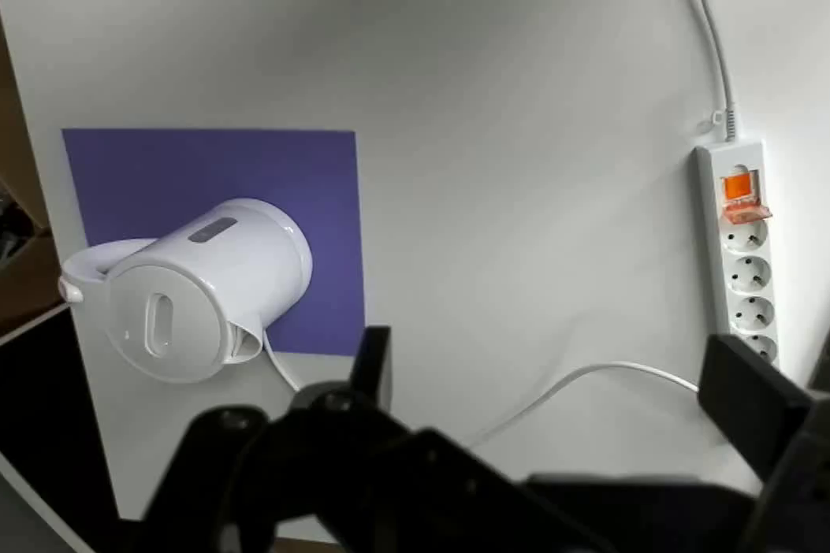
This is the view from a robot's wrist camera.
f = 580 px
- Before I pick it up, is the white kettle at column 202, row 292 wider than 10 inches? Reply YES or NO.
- NO
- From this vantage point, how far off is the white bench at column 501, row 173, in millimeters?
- I'd say 590 millimeters.
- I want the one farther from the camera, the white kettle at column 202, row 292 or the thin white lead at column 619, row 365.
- The thin white lead.
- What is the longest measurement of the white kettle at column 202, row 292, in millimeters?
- I'd say 212 millimeters.
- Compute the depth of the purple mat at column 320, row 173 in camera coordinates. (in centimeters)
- It's roughly 61.4 centimeters from the lens.
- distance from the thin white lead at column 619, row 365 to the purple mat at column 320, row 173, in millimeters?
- They're about 392 millimeters apart.
